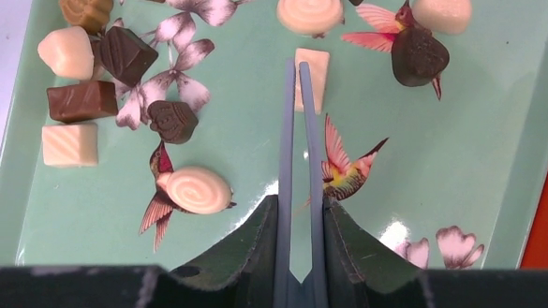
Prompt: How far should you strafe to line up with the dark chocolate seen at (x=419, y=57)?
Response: Right by 6.4 centimeters.

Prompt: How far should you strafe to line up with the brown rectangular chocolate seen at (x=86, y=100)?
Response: Left by 12.4 centimeters.

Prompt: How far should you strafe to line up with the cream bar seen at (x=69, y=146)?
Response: Left by 13.5 centimeters.

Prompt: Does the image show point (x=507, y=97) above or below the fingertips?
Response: Above.

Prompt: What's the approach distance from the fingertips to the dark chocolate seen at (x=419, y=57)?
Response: 8.9 centimeters.

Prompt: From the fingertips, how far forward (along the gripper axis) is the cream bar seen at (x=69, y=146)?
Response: 5.9 centimeters.

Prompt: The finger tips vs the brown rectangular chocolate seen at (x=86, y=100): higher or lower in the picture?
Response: Lower.

